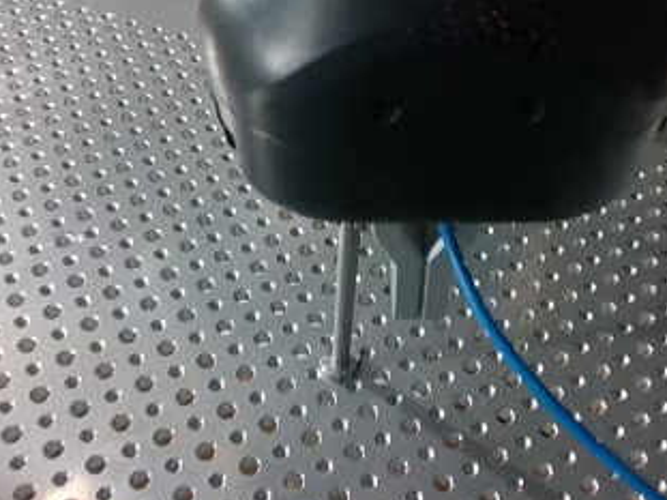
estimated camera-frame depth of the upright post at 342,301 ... 0.265 metres
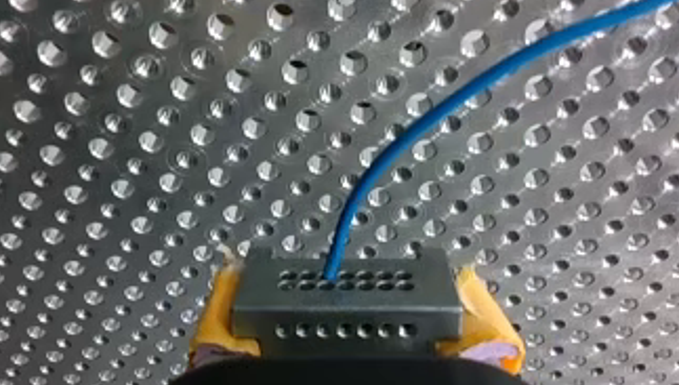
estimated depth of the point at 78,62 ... 0.217 metres
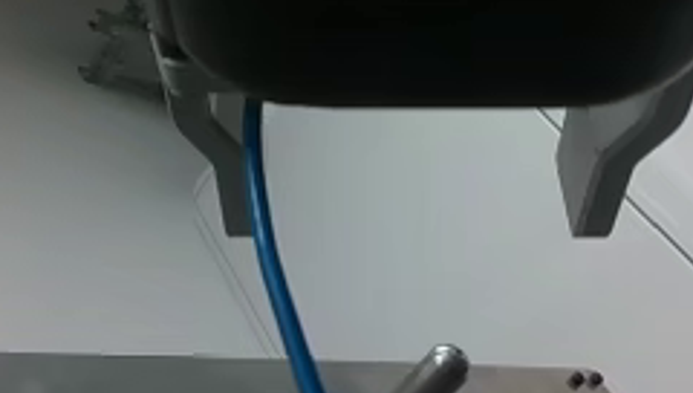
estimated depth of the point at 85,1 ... 2.301 metres
